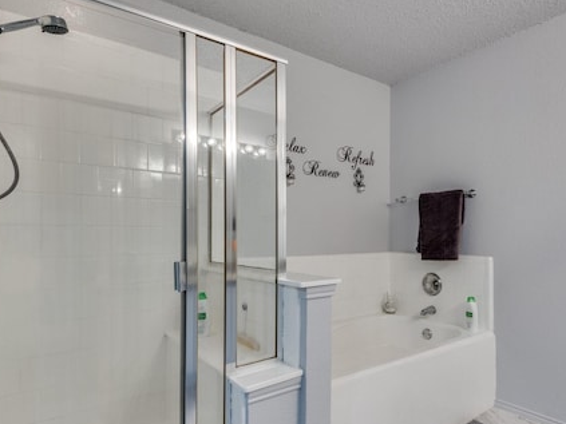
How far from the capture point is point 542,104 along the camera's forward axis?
202 centimetres

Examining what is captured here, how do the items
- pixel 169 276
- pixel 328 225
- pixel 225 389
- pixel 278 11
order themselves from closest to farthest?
pixel 225 389 → pixel 169 276 → pixel 278 11 → pixel 328 225

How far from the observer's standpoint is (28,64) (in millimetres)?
1767

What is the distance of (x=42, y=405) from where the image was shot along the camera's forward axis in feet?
5.65

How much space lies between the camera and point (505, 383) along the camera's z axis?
2085 mm

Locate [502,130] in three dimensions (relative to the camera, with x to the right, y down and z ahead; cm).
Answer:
(136, -50, 219)

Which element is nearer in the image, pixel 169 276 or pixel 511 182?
pixel 169 276

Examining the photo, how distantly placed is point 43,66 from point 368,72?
1985 mm

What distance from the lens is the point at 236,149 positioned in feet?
4.47

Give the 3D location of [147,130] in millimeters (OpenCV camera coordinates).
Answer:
(-677, -408, 2015)

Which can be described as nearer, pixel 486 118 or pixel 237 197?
pixel 237 197

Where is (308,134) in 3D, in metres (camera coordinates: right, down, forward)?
(0.18, -0.52, 2.54)

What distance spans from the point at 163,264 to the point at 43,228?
53cm

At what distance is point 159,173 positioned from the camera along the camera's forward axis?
199cm

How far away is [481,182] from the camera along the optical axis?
7.50 feet

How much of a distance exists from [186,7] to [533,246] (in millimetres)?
2350

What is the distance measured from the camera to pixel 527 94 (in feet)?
6.86

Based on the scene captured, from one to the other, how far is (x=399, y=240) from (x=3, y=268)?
2.39 meters

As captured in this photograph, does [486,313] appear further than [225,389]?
Yes

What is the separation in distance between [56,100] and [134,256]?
78cm

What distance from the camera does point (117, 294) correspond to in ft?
6.29

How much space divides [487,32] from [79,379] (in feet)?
9.48

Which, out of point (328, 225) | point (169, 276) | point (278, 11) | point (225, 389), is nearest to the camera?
point (225, 389)
